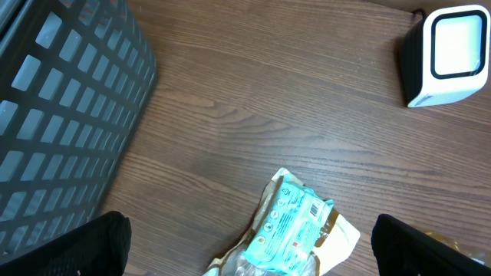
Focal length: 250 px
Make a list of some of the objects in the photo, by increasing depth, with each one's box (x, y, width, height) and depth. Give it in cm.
1. gray plastic basket: [0, 0, 158, 264], 22.7 cm
2. white black cube device: [400, 5, 89, 102], 33.5 cm
3. blue plastic packet: [243, 175, 91, 100], 33.7 cm
4. white brown plastic bag: [203, 168, 157, 108], 35.7 cm
5. yellow clear plastic wrapper: [203, 168, 157, 108], 35.9 cm

